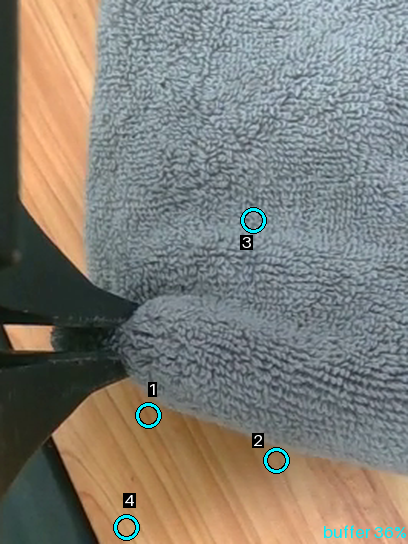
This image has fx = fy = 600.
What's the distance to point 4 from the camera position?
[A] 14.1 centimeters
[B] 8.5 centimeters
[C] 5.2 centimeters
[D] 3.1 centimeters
[A] 14.1 centimeters
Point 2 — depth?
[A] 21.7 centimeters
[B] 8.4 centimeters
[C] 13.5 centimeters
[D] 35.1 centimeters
[C] 13.5 centimeters
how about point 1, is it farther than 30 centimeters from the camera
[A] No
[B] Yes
[A] No
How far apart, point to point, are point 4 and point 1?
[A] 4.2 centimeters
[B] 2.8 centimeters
[B] 2.8 centimeters
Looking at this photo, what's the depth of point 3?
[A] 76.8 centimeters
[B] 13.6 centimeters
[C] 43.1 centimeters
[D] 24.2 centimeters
[B] 13.6 centimeters
